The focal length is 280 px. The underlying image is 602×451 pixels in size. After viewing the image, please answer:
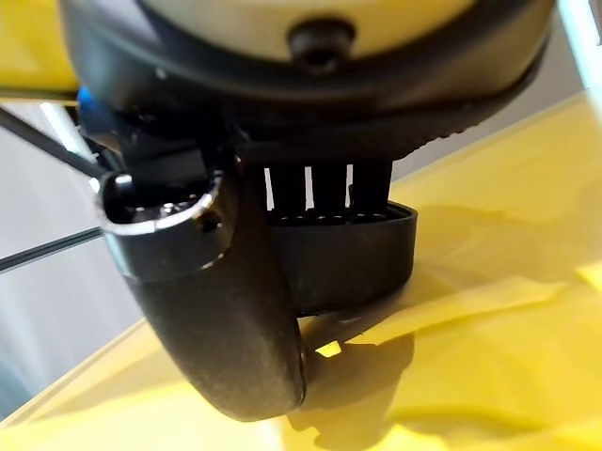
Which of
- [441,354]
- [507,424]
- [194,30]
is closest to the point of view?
[194,30]

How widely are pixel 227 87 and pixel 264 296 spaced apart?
0.043 metres

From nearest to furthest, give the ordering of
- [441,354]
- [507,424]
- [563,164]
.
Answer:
[507,424] < [441,354] < [563,164]

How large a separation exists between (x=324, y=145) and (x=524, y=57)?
39mm

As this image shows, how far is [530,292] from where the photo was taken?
10.5 cm

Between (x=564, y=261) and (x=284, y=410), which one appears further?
(x=564, y=261)

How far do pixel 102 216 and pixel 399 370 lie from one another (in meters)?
0.102

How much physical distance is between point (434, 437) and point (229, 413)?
0.057m

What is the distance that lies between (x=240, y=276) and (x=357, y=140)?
0.041m

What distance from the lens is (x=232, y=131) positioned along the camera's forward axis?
60mm

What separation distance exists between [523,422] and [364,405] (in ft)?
0.147

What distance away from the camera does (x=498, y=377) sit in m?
0.083

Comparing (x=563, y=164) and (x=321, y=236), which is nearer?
(x=321, y=236)

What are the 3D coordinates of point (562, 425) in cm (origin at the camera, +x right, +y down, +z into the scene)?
(6.3, 4.6, 6.6)

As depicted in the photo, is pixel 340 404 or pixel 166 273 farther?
pixel 340 404

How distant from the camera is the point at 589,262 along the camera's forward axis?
104 mm

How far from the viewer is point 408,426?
0.084 meters

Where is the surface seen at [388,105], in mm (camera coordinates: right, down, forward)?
(17, -25, 55)

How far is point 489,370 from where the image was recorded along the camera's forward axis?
0.086 m

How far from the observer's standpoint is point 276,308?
0.226ft

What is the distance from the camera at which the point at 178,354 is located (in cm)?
6.6

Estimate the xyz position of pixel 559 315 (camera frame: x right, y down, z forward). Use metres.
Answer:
(0.084, 0.026, 0.091)

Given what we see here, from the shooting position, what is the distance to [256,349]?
0.222 feet
